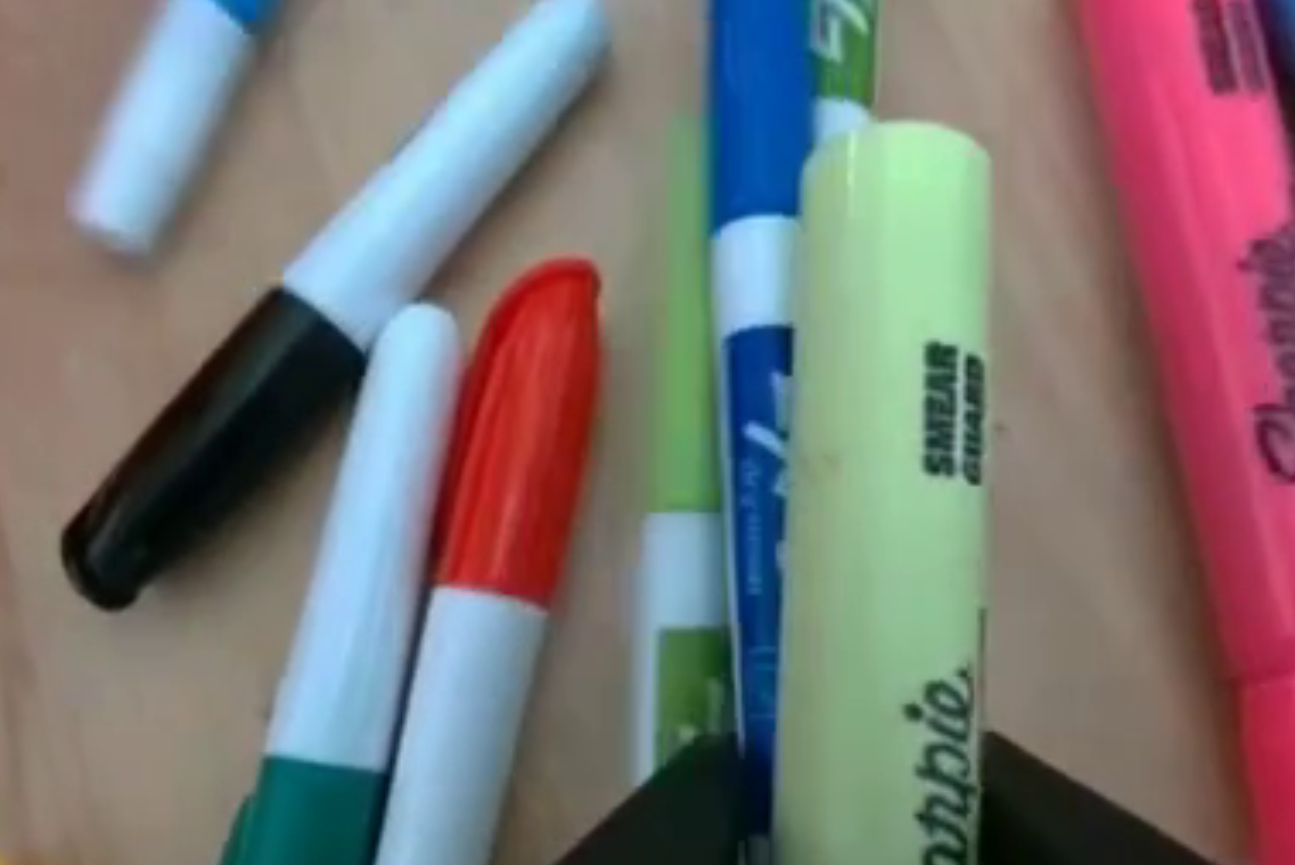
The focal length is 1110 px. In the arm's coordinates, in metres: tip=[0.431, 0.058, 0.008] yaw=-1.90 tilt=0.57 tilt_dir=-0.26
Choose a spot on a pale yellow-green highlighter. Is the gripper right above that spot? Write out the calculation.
Pale yellow-green highlighter: pixel (876, 617)
Where the gripper would land: (833, 772)
Error right in the picture ≈ 0.001 m
Error up in the picture ≈ 0.011 m
Picture right, in the arm's axes = (cos(yaw), sin(yaw)) = (cos(-1.90), sin(-1.90)) = (-0.323, -0.946)
Picture up, in the arm's axes = (-sin(yaw), cos(yaw)) = (0.946, -0.323)
Move = error right · picture right + error up · picture up = 0.001 · (-0.323, -0.946) + 0.011 · (0.946, -0.323) = (0.010, -0.004) m
Goal = tip + move = (0.431, 0.058) + (0.010, -0.004) = (0.441, 0.054) m
Length of the move = √(0.010² + (-0.004)²) = 0.011 m
Lined up (within 0.02 m)? 0.011 < 0.02, so yes
